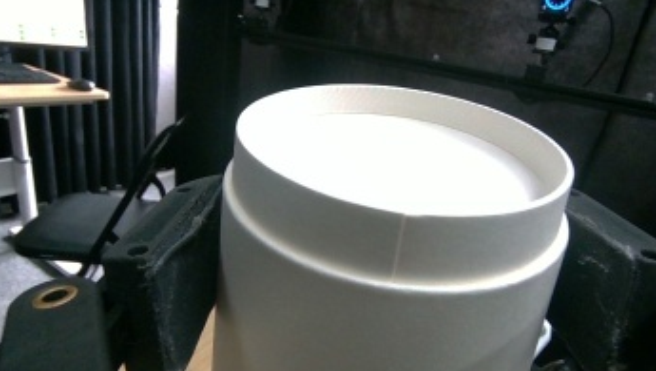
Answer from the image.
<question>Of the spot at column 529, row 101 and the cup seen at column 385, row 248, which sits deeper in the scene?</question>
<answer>The spot at column 529, row 101.</answer>
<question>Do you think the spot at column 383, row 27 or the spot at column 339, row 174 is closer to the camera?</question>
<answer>The spot at column 339, row 174.</answer>
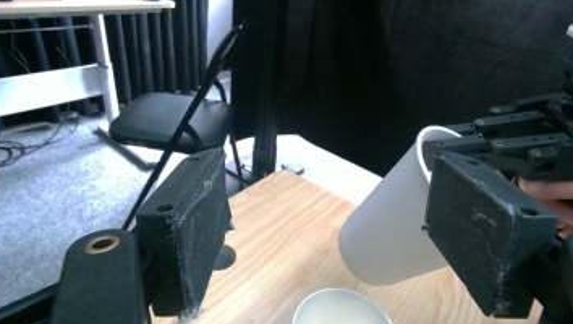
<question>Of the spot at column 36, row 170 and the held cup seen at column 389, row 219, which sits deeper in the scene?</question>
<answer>The spot at column 36, row 170.</answer>
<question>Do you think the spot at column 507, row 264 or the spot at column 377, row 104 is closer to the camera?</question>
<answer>The spot at column 507, row 264.</answer>
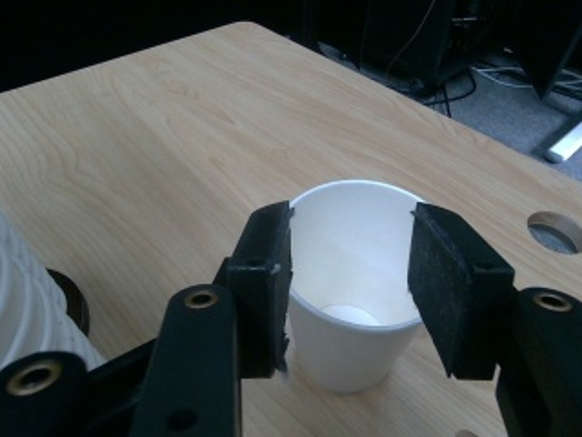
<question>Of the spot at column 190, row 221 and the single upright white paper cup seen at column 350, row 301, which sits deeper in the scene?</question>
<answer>The spot at column 190, row 221.</answer>
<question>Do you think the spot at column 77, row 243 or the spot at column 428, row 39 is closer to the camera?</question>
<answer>The spot at column 77, row 243.</answer>
